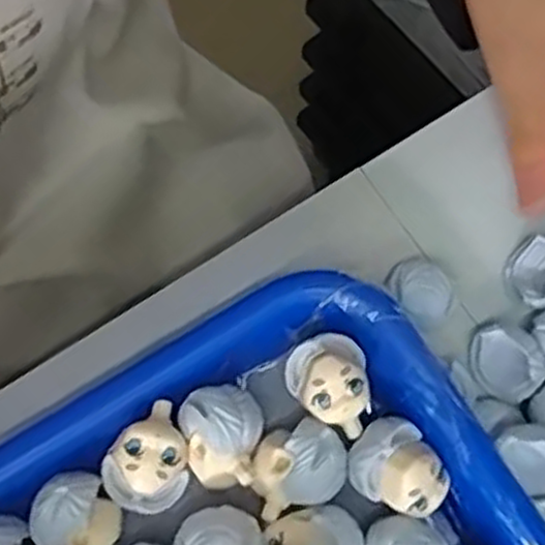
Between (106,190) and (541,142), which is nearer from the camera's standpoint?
(541,142)

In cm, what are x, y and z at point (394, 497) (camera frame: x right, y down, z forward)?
(3.4, 6.3, 23.1)

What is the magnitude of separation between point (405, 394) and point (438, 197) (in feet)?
0.257

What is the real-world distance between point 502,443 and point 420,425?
2.4 centimetres

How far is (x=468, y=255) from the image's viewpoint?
27.7cm

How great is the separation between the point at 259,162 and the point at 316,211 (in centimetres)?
14.4

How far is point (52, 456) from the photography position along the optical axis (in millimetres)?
236

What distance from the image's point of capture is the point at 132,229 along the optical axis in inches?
14.53

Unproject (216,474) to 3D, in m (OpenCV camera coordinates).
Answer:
(-0.016, 0.057, 0.233)

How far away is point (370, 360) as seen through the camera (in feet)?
0.800

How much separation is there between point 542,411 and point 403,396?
43 mm

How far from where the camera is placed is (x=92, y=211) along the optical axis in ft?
1.173

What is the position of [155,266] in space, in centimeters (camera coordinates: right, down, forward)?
(-5.3, -0.3, 36.8)

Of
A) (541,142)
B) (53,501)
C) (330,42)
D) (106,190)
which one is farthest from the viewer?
(330,42)

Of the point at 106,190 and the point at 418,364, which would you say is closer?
the point at 418,364

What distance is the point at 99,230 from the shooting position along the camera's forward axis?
359mm

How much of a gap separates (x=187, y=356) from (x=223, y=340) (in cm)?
1.2

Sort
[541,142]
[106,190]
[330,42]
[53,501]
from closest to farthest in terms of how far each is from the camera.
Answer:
1. [53,501]
2. [541,142]
3. [106,190]
4. [330,42]

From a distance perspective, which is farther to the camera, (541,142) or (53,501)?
(541,142)

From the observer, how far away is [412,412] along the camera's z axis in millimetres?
239

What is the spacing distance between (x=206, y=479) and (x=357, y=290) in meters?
0.070

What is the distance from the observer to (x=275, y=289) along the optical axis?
0.246 metres

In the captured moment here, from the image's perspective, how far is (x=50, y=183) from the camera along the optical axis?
33.7 cm
